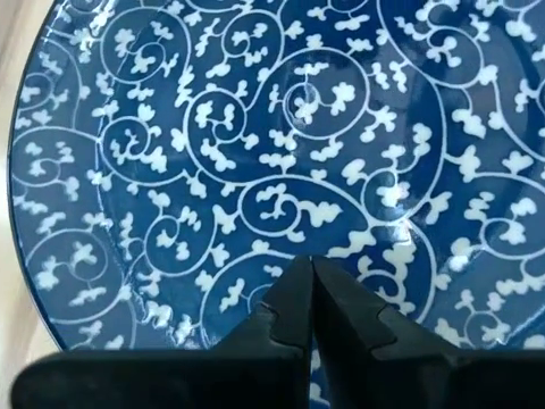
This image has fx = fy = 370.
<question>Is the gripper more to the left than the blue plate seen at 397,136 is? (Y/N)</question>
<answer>Y</answer>
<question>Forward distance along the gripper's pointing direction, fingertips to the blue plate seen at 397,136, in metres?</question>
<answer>about 0.017 metres</answer>
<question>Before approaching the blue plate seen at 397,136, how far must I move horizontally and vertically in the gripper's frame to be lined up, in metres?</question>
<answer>right by 0.026 metres, up by 0.037 metres</answer>
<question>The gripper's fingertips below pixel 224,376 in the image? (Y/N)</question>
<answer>N</answer>
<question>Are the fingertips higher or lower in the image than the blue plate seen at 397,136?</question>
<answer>lower</answer>
